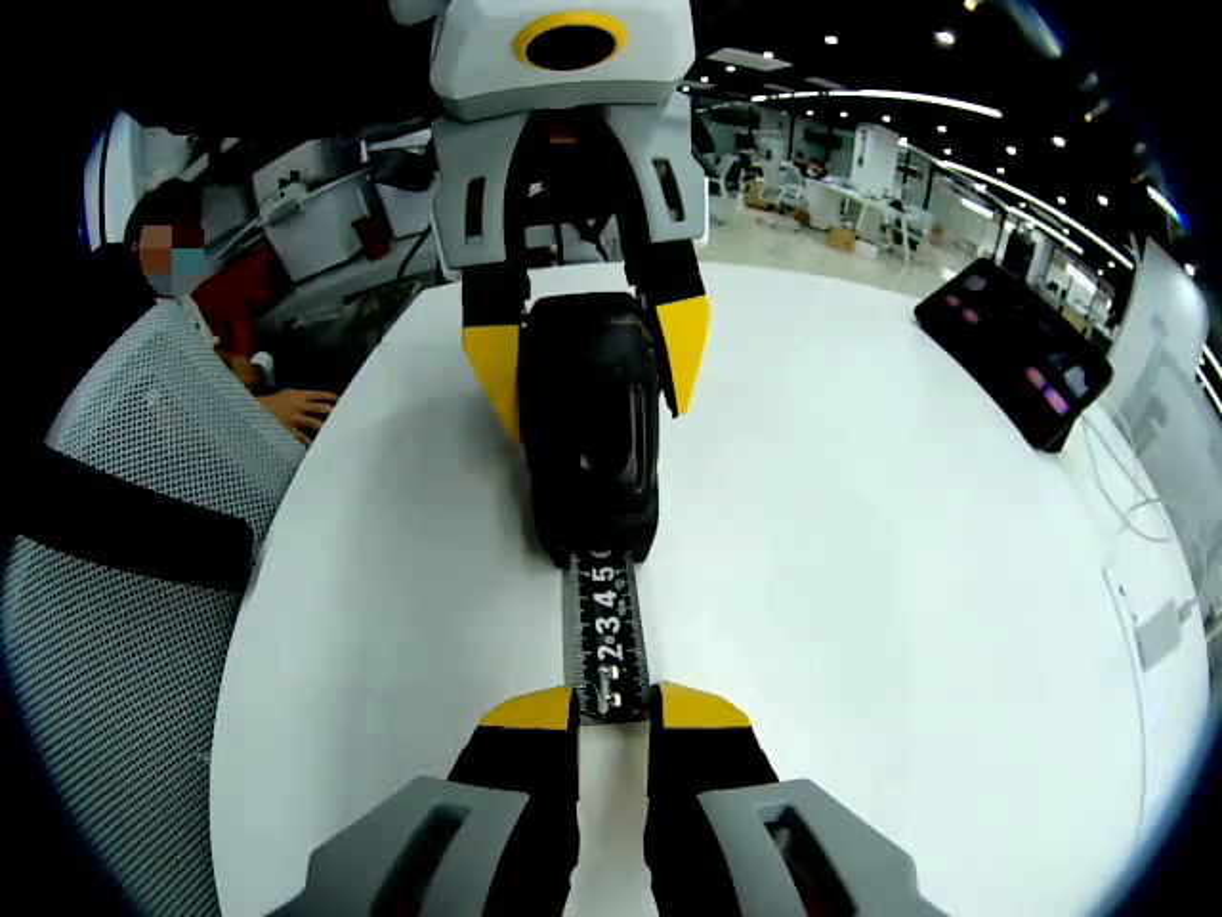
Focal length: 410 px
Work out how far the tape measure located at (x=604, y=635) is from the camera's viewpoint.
Close to 5.1 inches.
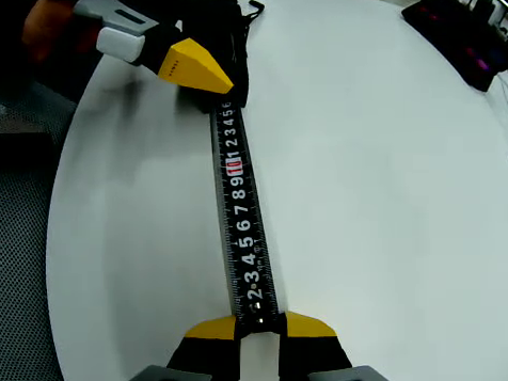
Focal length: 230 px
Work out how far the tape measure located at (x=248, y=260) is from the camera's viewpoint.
Close to 4.5 inches.
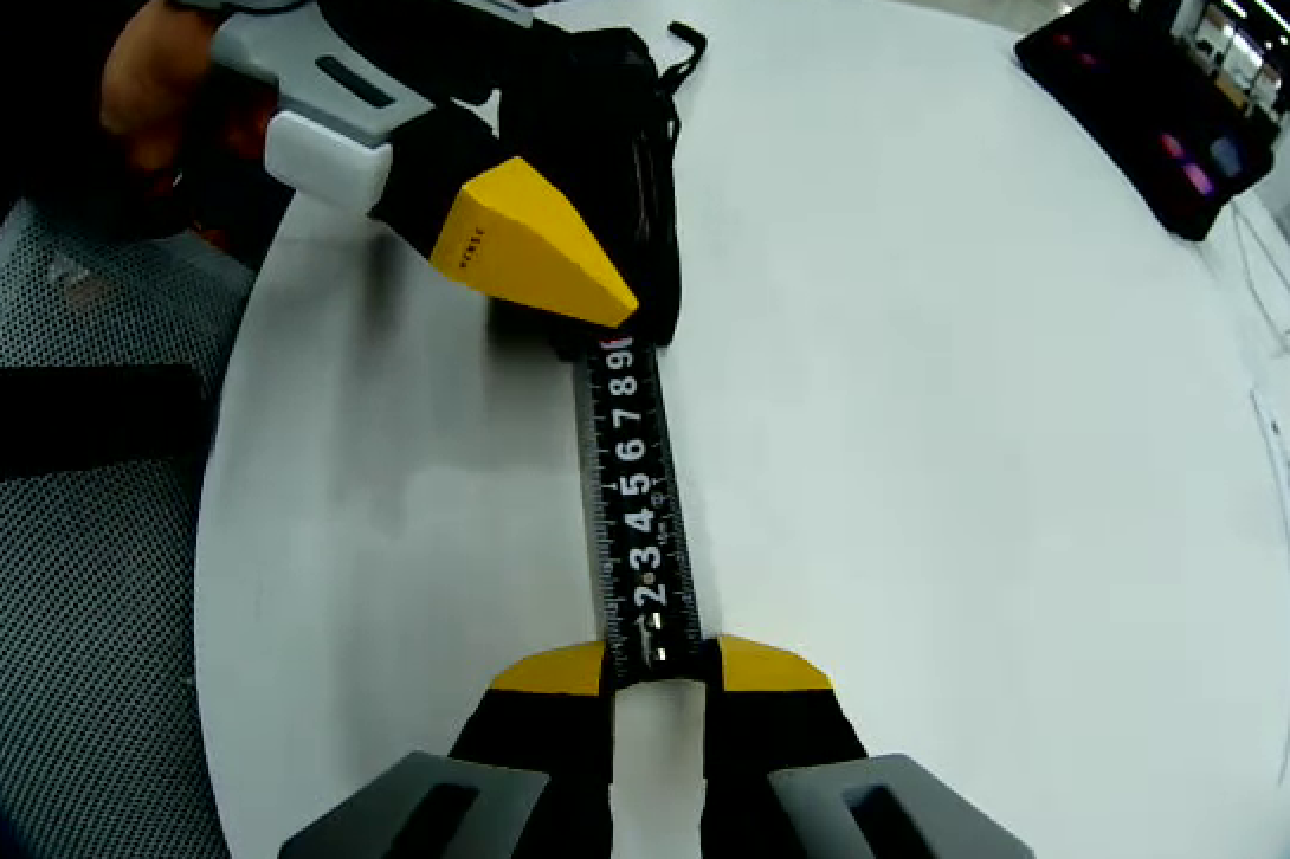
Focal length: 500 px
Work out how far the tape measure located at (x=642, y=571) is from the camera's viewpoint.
Close to 4.4 inches.
